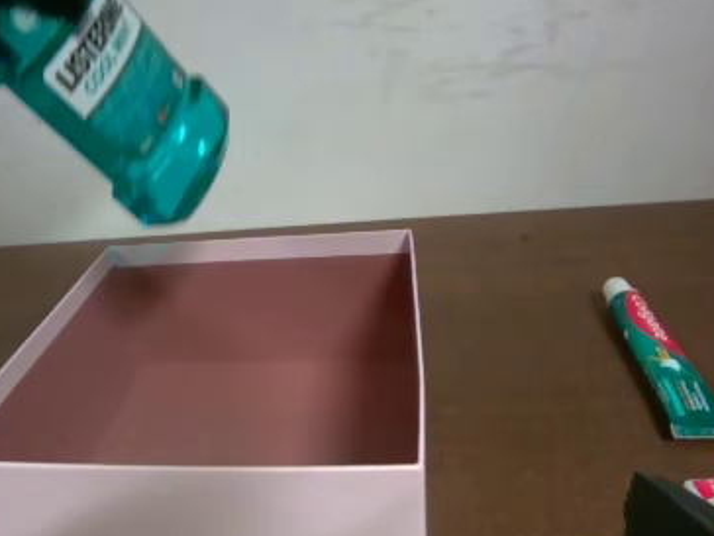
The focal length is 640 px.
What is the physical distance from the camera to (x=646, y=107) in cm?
57.9

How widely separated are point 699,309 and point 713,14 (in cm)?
25.1

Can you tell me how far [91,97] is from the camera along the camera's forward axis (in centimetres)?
24.1

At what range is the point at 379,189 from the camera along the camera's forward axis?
622 mm

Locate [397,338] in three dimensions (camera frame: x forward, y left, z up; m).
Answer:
(0.411, -0.024, -0.045)

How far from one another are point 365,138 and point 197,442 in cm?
33.7

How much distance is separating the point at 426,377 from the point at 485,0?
12.68 inches

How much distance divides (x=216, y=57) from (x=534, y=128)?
291 millimetres

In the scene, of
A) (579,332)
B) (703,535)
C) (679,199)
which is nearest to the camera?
(703,535)

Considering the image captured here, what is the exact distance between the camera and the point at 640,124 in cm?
58.7

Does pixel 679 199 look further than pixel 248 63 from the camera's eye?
Yes

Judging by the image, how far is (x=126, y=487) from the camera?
22.3cm

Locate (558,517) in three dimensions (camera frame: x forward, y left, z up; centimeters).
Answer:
(30.6, -9.3, -11.7)

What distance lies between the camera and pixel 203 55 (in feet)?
1.848

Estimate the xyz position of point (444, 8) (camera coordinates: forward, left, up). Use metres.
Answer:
(0.543, -0.070, 0.215)

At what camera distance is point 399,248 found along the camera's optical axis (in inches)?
14.94

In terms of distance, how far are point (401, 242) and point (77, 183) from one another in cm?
40.4

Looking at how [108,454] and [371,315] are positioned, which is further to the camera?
[371,315]

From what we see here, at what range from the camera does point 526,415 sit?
14.58 inches

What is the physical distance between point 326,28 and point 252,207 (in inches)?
7.27

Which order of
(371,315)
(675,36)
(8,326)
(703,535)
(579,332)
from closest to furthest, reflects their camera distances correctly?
(703,535) < (371,315) < (579,332) < (8,326) < (675,36)

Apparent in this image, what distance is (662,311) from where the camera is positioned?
1.500 feet

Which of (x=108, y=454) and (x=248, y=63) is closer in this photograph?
(x=108, y=454)
